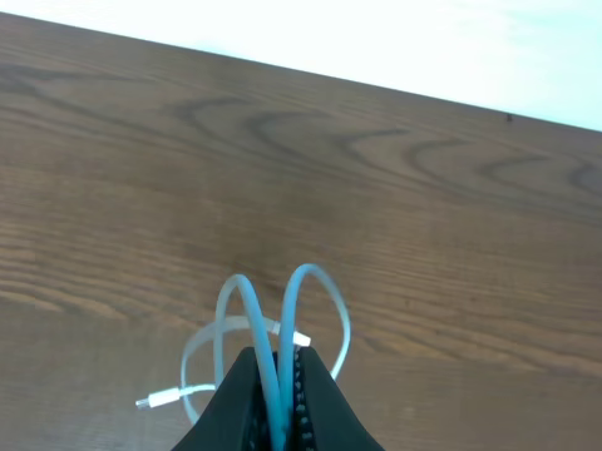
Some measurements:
> The spot at pixel 156,301 closer than the spot at pixel 578,157? Reply YES or NO.
YES
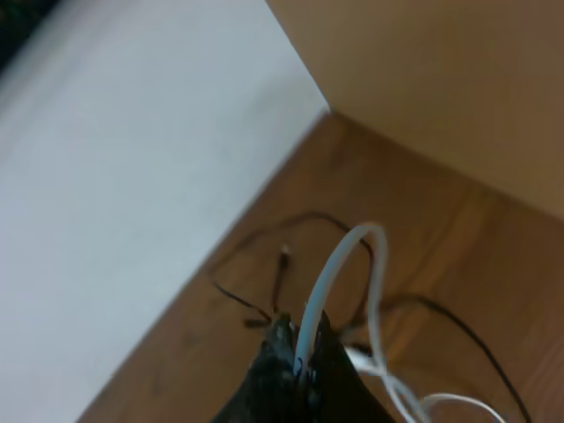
> The spot at pixel 482,134 closer than the spot at pixel 445,58? Reply YES or NO.
NO
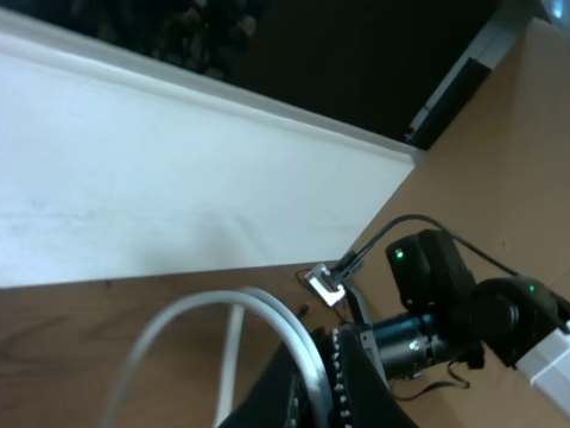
> The spot at pixel 394,288 closer than the spot at pixel 320,143? Reply YES or NO.
NO
